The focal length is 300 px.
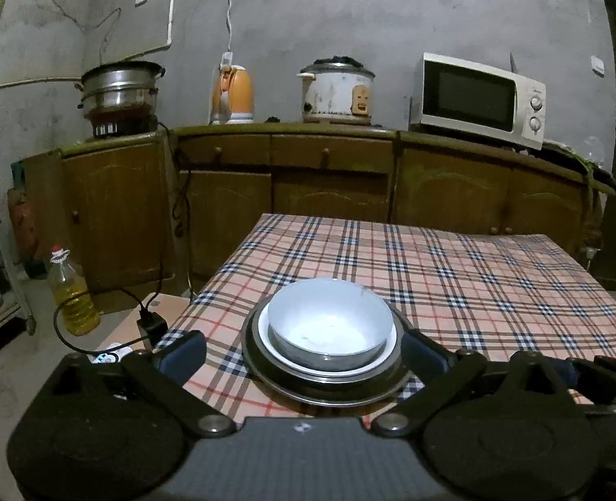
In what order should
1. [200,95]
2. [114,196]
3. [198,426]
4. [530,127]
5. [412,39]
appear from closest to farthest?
1. [198,426]
2. [530,127]
3. [114,196]
4. [412,39]
5. [200,95]

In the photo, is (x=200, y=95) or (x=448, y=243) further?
(x=200, y=95)

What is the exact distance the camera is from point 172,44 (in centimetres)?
127.3

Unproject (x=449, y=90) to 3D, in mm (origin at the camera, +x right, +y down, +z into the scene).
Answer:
(459, -525, 806)

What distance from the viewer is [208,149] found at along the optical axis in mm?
973

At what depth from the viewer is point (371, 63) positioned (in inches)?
46.09

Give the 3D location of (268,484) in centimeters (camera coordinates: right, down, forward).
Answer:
(-0.7, 4.0, 4.1)

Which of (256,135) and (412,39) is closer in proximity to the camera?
(256,135)

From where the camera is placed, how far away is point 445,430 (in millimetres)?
51

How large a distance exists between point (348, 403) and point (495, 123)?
981 mm

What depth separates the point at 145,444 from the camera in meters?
0.045

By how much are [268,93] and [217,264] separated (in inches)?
33.56

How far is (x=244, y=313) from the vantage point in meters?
0.414

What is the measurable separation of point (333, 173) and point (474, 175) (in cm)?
45.1

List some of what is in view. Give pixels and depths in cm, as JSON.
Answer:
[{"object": "white bowl", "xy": [328, 319], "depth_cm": 35.6}, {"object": "metal dish", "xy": [330, 395], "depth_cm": 27.3}, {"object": "white plate", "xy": [382, 354], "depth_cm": 29.4}]

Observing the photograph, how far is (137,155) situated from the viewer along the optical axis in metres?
0.921

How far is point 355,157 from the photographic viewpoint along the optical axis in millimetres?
872

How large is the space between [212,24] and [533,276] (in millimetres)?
1730
